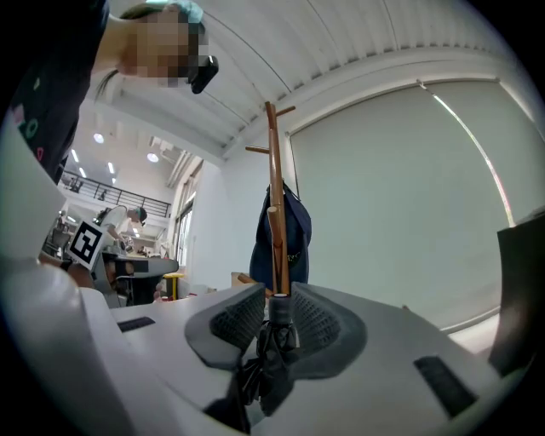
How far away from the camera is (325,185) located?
113.1 centimetres

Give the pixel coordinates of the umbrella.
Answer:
(271, 348)

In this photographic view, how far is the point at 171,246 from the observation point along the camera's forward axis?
4.39m

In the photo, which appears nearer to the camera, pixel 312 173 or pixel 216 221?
pixel 312 173

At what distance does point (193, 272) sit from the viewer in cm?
209.8

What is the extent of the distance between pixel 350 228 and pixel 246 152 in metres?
1.77

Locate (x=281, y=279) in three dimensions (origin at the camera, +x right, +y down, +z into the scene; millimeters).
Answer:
(16, 126, 245)

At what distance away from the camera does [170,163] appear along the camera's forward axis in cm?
539.4

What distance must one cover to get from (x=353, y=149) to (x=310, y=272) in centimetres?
119.6

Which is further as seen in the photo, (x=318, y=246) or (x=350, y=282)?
(x=318, y=246)

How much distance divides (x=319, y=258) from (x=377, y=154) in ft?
3.40

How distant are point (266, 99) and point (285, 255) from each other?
2060mm

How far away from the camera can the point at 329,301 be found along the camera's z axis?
0.07 metres

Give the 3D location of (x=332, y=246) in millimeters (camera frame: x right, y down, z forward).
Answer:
(475, 233, 968)

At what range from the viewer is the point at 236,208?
1641 millimetres

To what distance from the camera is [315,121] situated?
1383mm

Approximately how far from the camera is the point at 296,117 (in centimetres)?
142.9

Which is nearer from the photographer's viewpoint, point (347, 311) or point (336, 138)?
point (347, 311)
